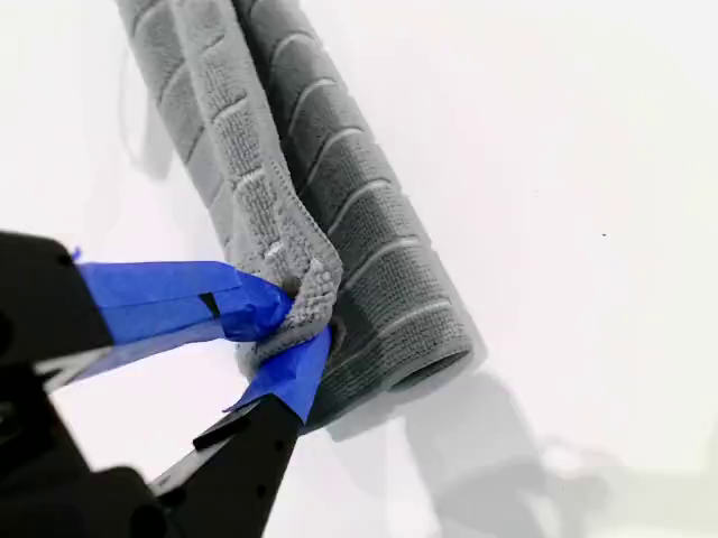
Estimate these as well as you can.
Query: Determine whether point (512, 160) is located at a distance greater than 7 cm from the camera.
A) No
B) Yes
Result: B)
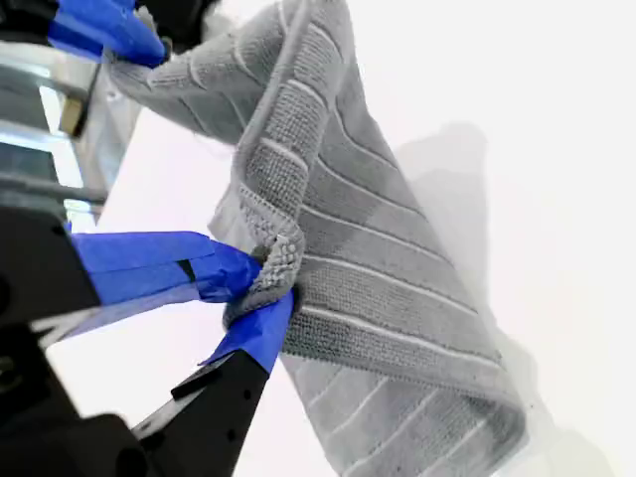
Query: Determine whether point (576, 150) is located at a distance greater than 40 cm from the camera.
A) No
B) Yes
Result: A)
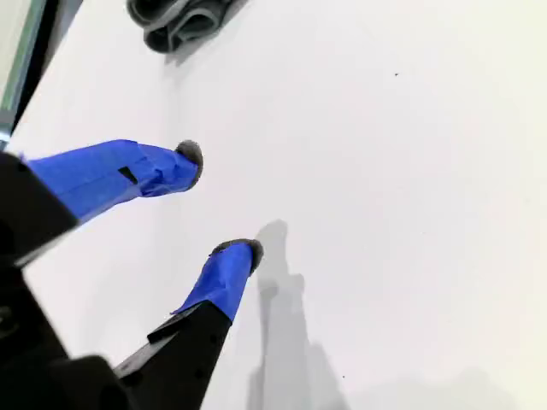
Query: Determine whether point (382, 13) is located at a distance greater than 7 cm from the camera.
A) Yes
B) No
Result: A)
